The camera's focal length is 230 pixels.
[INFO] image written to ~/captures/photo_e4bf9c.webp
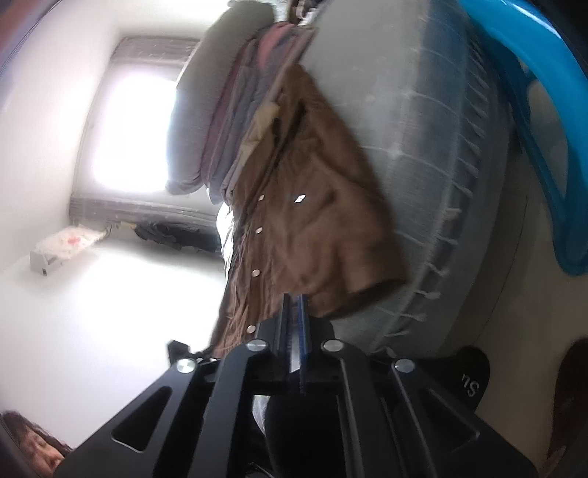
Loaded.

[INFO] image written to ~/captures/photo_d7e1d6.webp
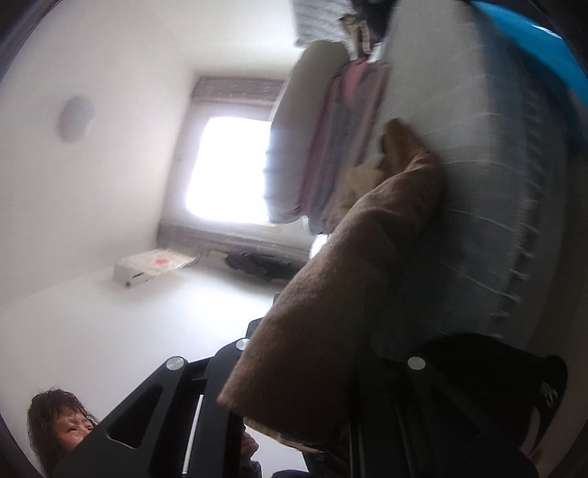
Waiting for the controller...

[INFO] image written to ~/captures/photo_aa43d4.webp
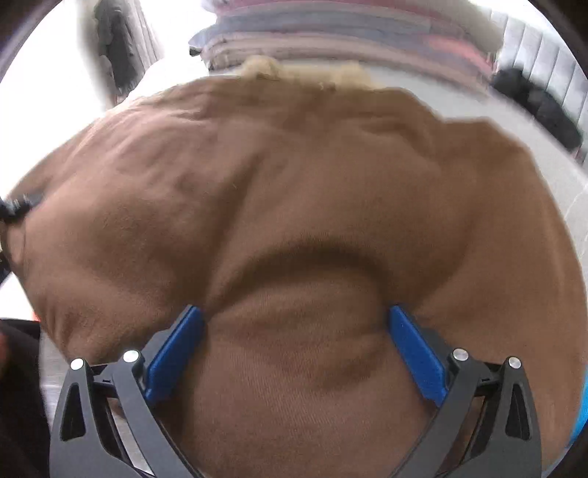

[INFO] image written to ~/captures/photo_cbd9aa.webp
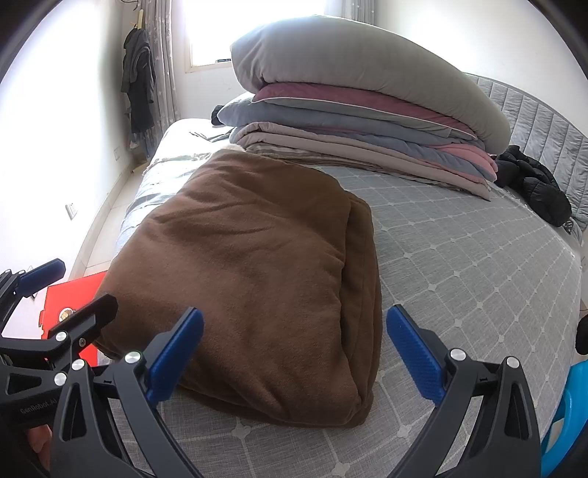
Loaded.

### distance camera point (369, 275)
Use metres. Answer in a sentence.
Seen from the camera, point (369, 275) lies at a depth of 0.24 metres.

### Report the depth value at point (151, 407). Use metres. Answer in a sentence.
The estimated depth of point (151, 407) from the camera is 0.05 metres.

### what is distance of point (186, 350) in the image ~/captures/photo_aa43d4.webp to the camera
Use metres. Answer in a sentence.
Point (186, 350) in the image ~/captures/photo_aa43d4.webp sits 0.09 metres from the camera.

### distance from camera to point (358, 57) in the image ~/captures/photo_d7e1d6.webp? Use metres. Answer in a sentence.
The camera sees point (358, 57) in the image ~/captures/photo_d7e1d6.webp at a depth of 0.69 metres.

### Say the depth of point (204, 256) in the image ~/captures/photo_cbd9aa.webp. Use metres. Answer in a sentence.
Point (204, 256) in the image ~/captures/photo_cbd9aa.webp sits 0.22 metres from the camera.

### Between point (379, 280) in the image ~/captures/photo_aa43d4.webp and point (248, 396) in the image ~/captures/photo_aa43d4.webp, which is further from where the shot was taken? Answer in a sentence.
Of point (248, 396) in the image ~/captures/photo_aa43d4.webp and point (379, 280) in the image ~/captures/photo_aa43d4.webp, the one sitting further away is point (379, 280) in the image ~/captures/photo_aa43d4.webp.

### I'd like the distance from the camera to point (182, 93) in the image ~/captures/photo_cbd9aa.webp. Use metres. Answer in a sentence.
Seen from the camera, point (182, 93) in the image ~/captures/photo_cbd9aa.webp lies at a depth of 1.60 metres.

